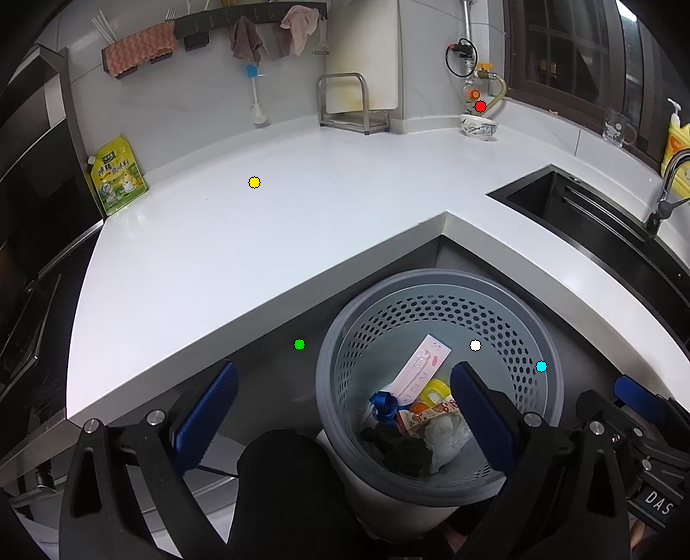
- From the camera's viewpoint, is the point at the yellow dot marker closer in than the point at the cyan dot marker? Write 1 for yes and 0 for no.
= 0
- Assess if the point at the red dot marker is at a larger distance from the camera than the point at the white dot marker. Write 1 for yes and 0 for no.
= 1
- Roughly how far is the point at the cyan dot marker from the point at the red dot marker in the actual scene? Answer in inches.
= 30.5
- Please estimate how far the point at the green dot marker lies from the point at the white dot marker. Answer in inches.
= 10.0
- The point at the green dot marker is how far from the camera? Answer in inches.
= 11.5
